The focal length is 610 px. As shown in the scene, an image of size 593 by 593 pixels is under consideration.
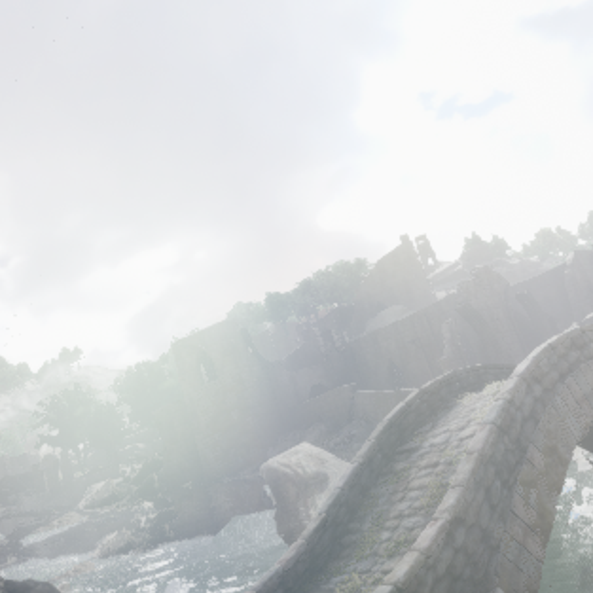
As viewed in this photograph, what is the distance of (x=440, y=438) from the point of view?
13963mm

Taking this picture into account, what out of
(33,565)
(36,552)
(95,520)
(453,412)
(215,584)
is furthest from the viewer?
(95,520)

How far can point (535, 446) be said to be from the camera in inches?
463

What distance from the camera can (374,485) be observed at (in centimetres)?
1410

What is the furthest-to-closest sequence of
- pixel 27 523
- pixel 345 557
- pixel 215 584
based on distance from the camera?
pixel 27 523, pixel 215 584, pixel 345 557

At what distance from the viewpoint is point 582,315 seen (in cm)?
4380

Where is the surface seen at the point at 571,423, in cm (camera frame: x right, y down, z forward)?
(541, 243, 1257)

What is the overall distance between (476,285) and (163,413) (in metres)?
30.2

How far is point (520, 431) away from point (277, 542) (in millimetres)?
21398

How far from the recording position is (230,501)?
1688 inches

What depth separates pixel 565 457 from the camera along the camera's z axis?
1206 cm

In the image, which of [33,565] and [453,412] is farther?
[33,565]

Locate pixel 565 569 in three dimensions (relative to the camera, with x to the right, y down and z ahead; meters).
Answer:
(6.37, 6.37, 15.52)

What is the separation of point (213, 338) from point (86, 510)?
2061 centimetres

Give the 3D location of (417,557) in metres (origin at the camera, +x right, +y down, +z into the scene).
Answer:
(1.75, 3.76, 9.45)

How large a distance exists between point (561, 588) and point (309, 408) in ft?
115

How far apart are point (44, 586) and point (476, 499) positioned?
13.5 metres

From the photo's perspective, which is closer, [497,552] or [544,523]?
[497,552]

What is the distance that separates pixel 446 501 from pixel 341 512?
3.62 m

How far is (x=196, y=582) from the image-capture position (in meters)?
26.4

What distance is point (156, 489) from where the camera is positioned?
54.7 m

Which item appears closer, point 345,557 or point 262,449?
point 345,557

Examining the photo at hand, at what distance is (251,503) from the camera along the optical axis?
40446 mm
